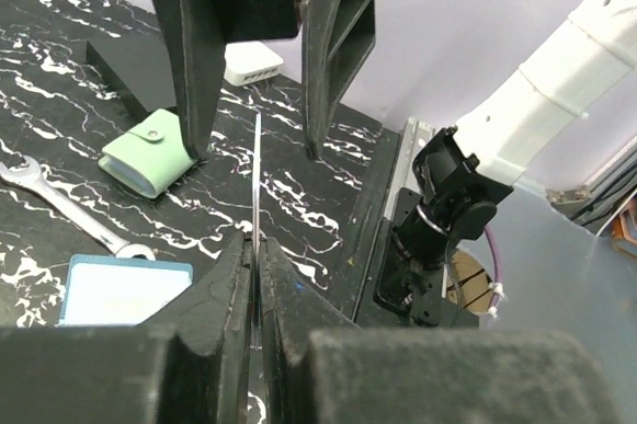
how far from the white credit card at (121,288) are the gripper tips right now
In cm, please. Round it. -> 27
distance gripper fingertips→the chrome open-ended wrench at (26,178)? In cm, please. Round it. -> 38
